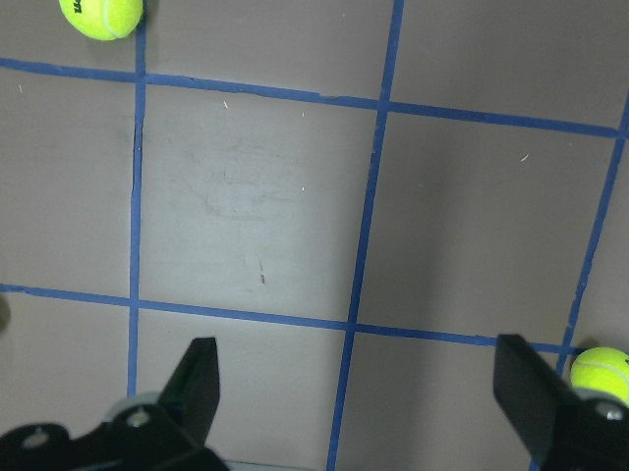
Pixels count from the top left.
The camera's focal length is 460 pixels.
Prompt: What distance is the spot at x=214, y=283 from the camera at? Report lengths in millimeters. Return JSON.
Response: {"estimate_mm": 495}

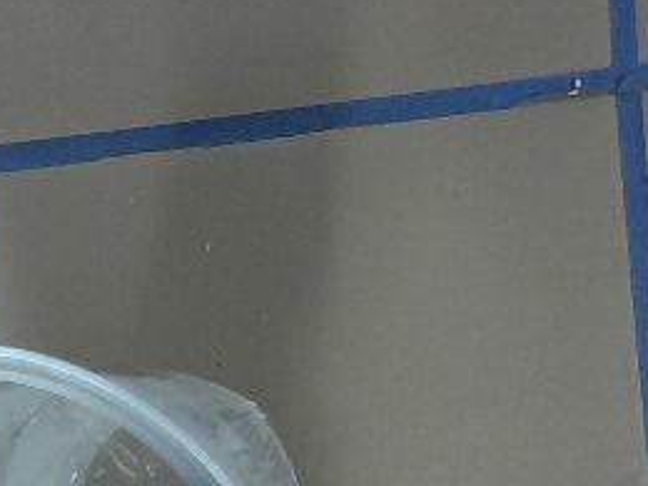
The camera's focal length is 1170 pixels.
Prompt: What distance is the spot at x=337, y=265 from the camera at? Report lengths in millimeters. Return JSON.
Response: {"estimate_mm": 426}

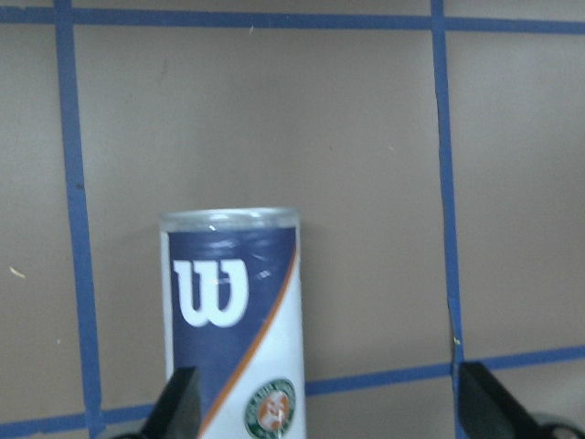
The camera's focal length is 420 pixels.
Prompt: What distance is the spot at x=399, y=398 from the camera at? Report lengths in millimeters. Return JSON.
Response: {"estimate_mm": 290}

